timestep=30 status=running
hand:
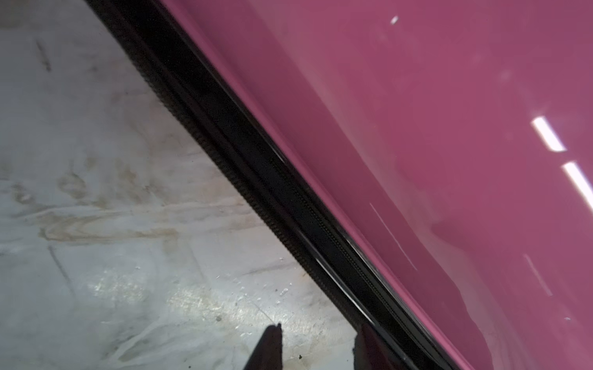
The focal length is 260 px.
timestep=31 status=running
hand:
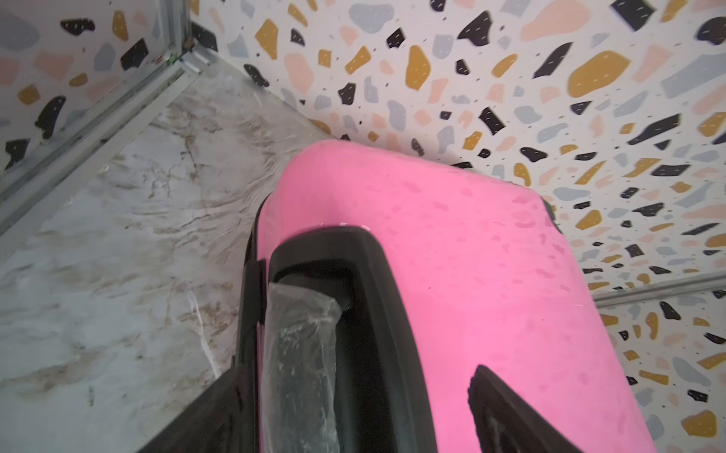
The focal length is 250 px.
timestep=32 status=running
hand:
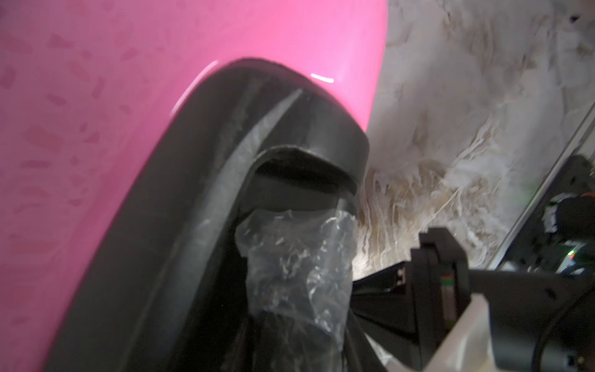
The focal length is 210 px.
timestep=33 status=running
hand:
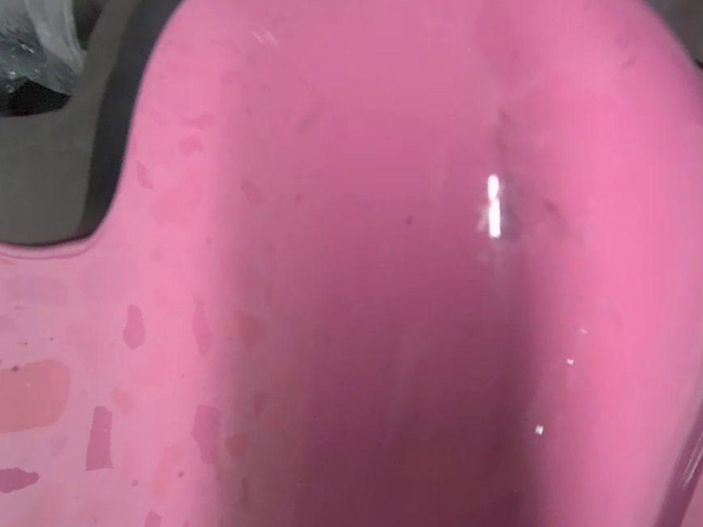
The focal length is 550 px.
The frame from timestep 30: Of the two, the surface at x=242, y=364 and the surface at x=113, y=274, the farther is the surface at x=242, y=364.
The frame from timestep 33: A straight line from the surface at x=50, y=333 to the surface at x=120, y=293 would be 3.1 cm long.
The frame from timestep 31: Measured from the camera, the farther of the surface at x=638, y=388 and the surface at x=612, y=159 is the surface at x=638, y=388.
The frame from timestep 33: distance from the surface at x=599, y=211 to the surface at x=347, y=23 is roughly 4.1 cm
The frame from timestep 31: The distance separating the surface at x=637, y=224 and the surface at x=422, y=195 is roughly 65.3 cm.
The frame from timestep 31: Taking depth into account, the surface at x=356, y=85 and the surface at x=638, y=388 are 94.6 cm apart.
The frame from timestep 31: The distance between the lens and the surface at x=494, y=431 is 7.8 cm.
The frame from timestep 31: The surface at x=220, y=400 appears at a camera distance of 7.6 cm.
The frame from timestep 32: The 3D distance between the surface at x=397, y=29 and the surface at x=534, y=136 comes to 26.6 cm.
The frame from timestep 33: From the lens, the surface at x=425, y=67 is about 7.2 cm away.
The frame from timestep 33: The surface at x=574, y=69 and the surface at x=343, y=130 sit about 3.0 cm from each other.
